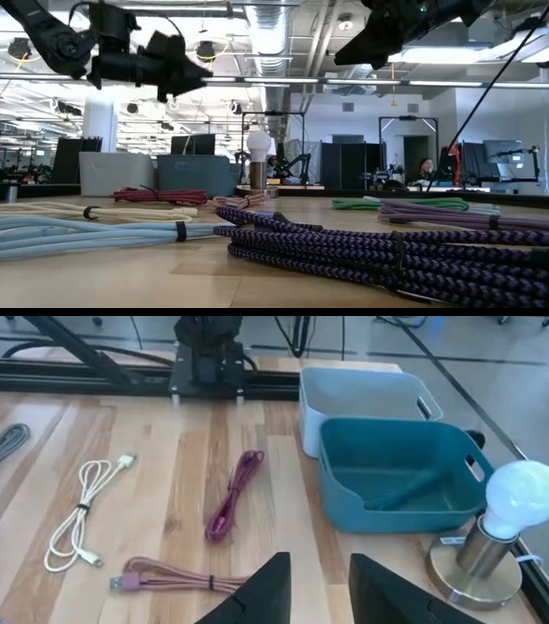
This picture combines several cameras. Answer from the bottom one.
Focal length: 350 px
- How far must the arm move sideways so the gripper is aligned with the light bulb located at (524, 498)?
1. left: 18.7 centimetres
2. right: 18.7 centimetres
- 2
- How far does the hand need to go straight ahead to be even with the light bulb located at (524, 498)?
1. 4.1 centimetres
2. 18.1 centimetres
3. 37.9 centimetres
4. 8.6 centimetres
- 2
